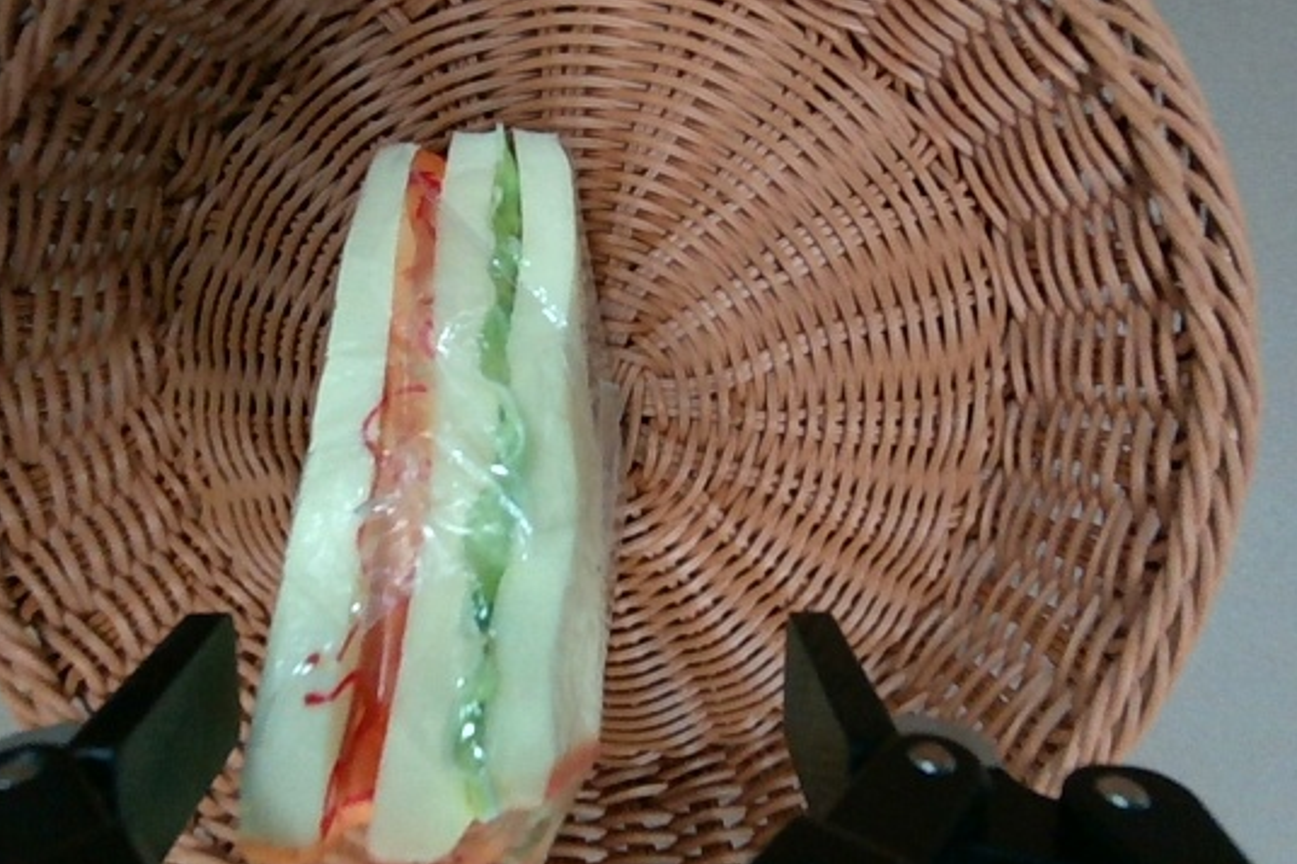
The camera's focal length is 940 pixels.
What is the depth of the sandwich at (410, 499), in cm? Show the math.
True span ~ 5.7 cm
Endpoints: (300, 479), (609, 537)
Span in pixels = sqrt((609 - 300)**2 + (537 - 479)**2) = 314 px
Depth = focal length * true span / span in pixels = 940 * 5.7 / 314 = 17.1 cm
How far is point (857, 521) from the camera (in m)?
0.240
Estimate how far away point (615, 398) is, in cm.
23.5
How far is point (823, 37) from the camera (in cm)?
22.5
